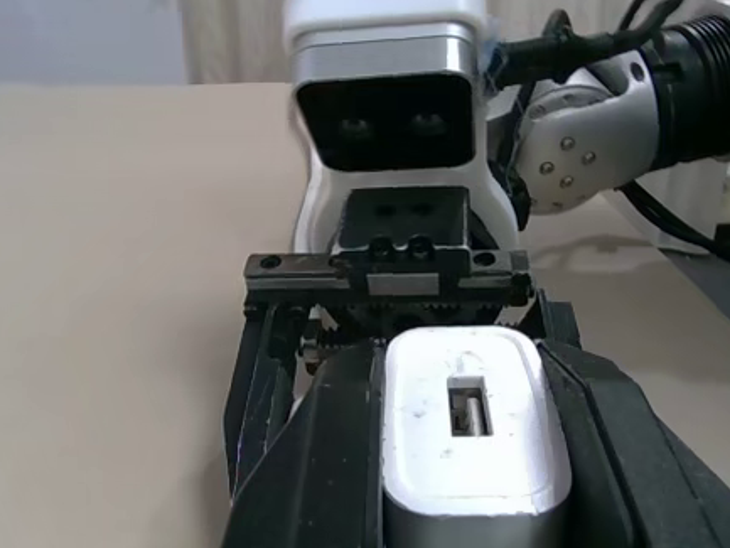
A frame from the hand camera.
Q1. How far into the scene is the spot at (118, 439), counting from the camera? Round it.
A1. It's roughly 0.21 m from the lens.

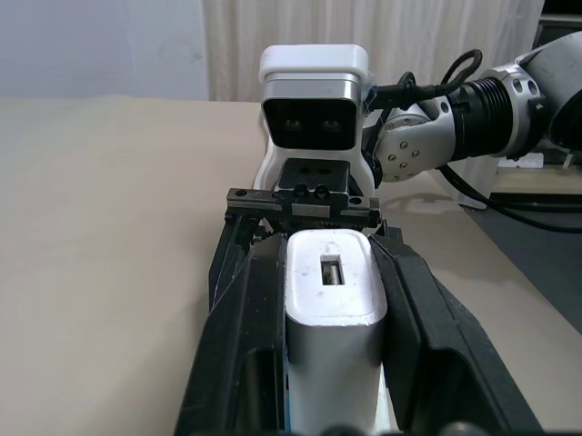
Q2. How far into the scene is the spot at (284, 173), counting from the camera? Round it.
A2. It's roughly 0.18 m from the lens.

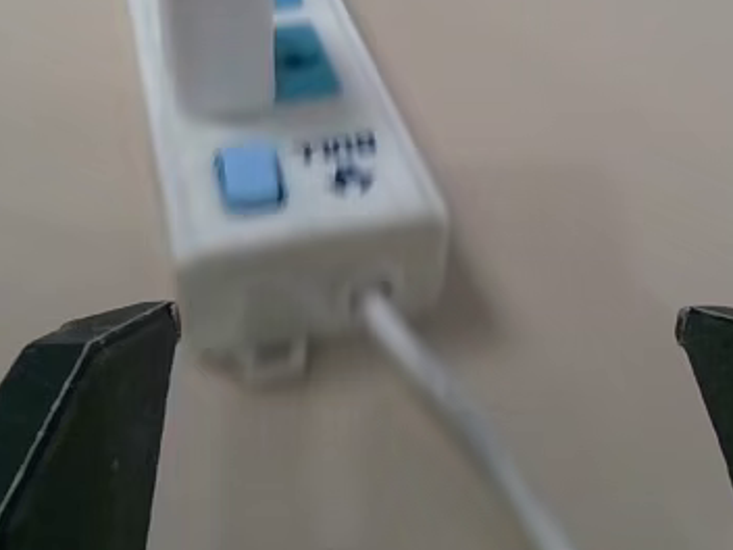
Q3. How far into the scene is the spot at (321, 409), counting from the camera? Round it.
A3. It's roughly 0.18 m from the lens.

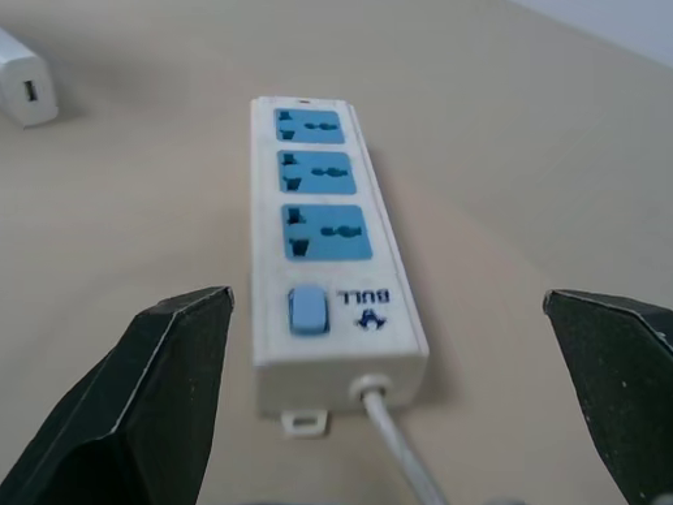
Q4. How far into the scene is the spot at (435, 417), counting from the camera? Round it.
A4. It's roughly 0.18 m from the lens.

